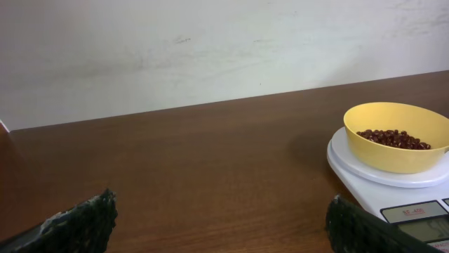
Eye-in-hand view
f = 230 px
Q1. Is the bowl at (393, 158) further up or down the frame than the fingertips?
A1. up

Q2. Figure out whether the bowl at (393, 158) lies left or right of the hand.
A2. right

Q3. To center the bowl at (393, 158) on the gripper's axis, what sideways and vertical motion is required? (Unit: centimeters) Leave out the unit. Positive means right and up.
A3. (19.4, -7.5)

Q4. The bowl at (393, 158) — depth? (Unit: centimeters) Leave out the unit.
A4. 26.0

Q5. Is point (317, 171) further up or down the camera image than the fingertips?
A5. up

